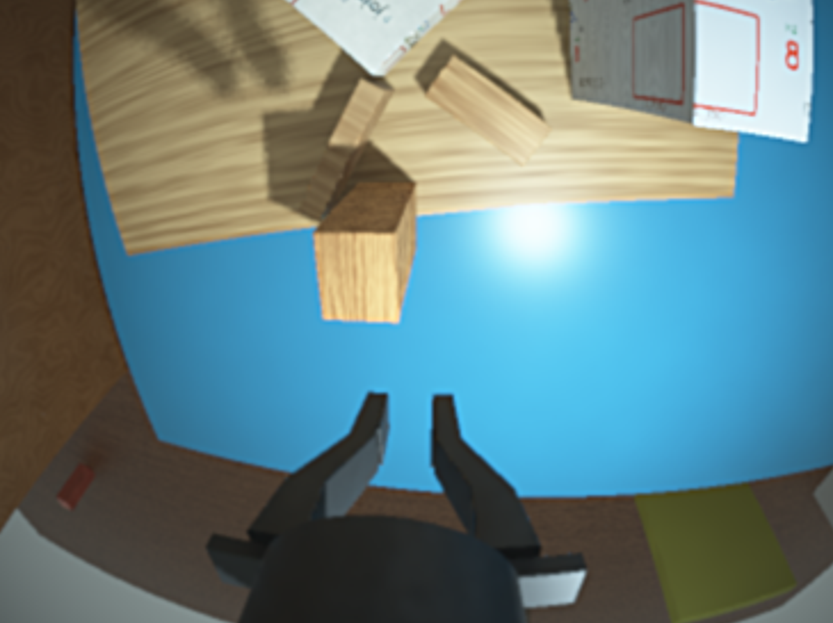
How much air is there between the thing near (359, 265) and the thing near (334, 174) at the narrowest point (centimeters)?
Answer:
1
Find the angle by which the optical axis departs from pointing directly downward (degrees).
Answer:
31
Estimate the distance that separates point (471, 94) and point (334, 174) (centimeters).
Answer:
11
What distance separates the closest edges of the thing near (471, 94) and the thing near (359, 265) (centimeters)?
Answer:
6
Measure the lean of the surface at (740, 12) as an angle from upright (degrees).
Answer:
90
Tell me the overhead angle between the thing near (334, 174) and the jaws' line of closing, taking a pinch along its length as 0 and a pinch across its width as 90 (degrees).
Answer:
62
